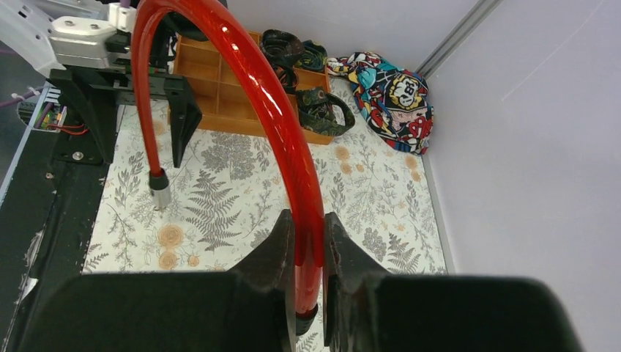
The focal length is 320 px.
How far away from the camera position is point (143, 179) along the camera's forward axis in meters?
0.555

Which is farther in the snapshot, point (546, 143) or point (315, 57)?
point (315, 57)

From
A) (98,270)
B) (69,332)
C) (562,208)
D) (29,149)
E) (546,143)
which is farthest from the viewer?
(546,143)

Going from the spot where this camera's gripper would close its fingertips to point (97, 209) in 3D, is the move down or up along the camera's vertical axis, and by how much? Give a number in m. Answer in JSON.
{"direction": "down", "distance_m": 0.030}

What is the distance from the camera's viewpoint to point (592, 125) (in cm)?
51.6

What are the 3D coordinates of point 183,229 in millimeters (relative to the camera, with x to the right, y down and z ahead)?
(-225, 85, 546)

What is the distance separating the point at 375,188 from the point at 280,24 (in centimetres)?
45.9

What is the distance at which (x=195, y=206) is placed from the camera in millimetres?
570

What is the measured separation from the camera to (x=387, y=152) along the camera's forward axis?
807 mm

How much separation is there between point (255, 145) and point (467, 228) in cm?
51.3

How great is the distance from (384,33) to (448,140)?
1.047 feet

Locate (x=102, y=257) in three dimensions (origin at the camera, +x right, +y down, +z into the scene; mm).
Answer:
(-324, 120, 483)

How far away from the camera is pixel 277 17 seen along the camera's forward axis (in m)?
0.750

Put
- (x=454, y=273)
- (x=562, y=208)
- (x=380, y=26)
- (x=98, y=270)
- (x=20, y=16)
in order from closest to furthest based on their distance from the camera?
(x=20, y=16) < (x=98, y=270) < (x=562, y=208) < (x=454, y=273) < (x=380, y=26)

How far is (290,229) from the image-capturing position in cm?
11.6

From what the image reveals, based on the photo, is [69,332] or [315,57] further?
[315,57]

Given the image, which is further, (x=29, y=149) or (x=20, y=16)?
(x=29, y=149)

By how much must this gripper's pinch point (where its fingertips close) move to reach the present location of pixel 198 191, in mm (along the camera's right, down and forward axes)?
(-211, 4, 434)

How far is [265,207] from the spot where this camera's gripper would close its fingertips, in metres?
0.481

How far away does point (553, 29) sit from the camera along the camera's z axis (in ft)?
1.943

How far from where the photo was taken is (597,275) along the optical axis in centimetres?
48.6

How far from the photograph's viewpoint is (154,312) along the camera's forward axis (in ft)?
0.105

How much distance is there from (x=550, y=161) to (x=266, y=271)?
66.3cm

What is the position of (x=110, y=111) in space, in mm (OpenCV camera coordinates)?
(-247, -82, 382)

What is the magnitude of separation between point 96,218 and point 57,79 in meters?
0.267

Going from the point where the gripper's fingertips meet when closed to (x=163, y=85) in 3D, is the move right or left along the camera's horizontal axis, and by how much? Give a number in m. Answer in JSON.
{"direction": "left", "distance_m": 0.157}

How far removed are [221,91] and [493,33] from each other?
2.040ft
